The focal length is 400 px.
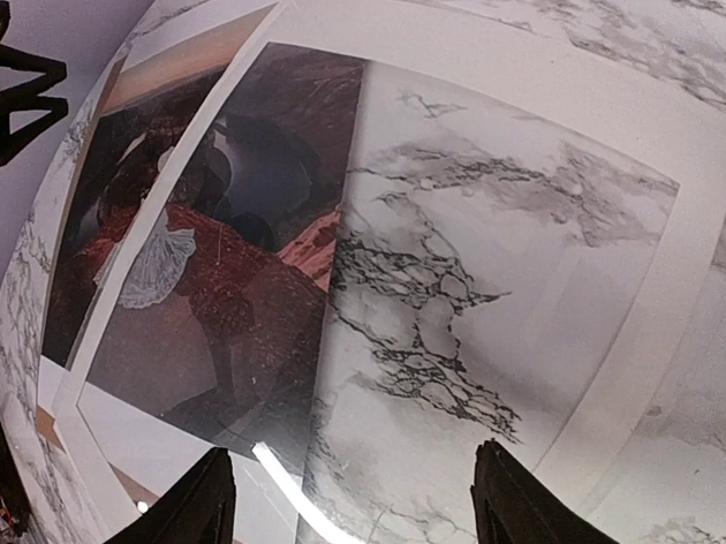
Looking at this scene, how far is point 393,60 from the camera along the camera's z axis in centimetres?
19.6

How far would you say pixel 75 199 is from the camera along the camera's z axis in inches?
12.13

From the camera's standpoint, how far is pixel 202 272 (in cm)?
21.1

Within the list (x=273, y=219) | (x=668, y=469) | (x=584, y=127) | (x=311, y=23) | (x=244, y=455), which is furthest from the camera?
(x=311, y=23)

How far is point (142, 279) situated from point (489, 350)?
0.213 metres

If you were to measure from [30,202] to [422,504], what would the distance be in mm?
563

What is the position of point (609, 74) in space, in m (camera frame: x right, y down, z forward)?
(0.118, -0.093, 0.148)

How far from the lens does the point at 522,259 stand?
0.491 ft

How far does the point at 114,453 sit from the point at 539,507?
0.265 metres

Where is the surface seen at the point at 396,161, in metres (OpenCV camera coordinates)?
(0.016, -0.052, 0.181)

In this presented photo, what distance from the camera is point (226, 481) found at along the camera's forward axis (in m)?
0.087

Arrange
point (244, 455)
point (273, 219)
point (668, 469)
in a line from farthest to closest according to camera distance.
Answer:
1. point (273, 219)
2. point (244, 455)
3. point (668, 469)

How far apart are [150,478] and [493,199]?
0.245 metres

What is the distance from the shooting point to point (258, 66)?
0.237 meters

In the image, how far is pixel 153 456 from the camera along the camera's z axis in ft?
0.652

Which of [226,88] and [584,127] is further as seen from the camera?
[226,88]

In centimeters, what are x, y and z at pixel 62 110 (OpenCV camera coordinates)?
(-26.4, -14.3, 26.0)

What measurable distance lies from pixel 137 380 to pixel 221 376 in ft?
0.246

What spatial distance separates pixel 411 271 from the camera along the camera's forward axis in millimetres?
167

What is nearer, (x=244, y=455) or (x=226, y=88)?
(x=244, y=455)

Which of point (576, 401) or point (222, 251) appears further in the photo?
point (222, 251)

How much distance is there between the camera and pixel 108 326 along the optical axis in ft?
0.787

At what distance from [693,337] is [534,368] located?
67 mm
